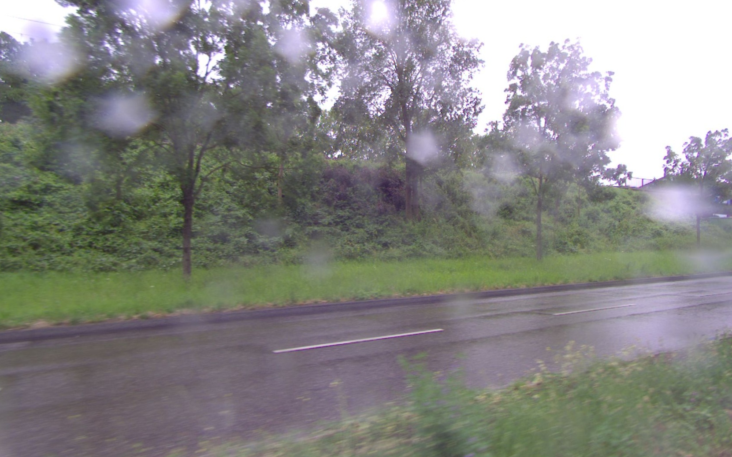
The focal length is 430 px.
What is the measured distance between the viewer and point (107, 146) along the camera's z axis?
409 inches

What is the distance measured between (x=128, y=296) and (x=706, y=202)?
29.8 meters

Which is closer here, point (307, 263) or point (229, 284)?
point (229, 284)

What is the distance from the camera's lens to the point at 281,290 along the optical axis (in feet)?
32.7

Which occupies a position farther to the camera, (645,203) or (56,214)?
(645,203)

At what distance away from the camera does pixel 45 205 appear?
51.7 ft

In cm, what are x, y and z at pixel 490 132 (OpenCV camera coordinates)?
(483, -357, 1677)

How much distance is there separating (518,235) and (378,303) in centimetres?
1701

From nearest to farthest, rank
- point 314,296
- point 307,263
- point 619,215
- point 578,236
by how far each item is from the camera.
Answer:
1. point 314,296
2. point 307,263
3. point 578,236
4. point 619,215

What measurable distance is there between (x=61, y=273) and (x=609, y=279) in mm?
17157

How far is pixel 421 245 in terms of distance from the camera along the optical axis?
20438 millimetres

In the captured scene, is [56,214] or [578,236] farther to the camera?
[578,236]

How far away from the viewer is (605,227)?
95.6 feet

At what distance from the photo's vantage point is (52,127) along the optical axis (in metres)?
9.63

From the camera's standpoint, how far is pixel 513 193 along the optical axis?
29.3 m

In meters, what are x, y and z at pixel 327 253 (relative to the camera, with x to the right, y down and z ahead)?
(-1.56, 0.99, 17.50)

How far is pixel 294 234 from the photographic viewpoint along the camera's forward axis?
18459mm

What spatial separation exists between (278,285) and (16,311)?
4948 millimetres

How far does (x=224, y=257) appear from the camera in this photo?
1584cm

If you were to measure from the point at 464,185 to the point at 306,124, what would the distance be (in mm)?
19093

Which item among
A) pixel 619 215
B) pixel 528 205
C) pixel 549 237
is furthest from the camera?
pixel 619 215

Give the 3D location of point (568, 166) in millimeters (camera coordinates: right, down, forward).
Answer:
(9283, -2744, 19854)

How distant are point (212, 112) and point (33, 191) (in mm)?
11495
